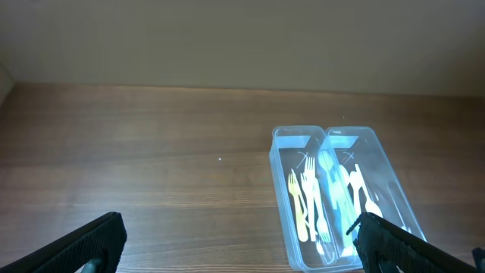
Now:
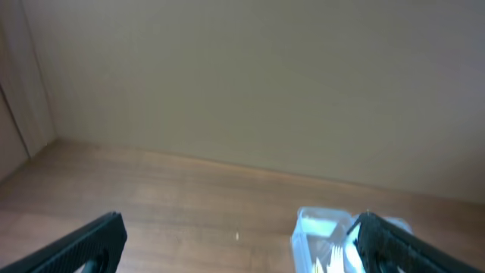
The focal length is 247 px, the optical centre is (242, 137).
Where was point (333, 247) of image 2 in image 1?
[307, 158]
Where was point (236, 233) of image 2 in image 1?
[218, 156]
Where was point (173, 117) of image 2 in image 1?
[134, 47]
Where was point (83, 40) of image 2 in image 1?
out of view
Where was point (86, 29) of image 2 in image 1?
out of view
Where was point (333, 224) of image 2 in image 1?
[307, 137]
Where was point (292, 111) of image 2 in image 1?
[262, 25]
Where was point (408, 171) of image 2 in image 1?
[384, 74]
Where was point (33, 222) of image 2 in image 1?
[26, 173]
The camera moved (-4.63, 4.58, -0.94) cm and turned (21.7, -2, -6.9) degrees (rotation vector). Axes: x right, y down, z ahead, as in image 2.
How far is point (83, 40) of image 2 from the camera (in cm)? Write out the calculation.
In image 1: out of view, so can't triangulate
Depth ≈ 58.4 cm
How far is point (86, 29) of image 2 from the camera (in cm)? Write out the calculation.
In image 1: out of view, so can't triangulate
Depth ≈ 56.7 cm
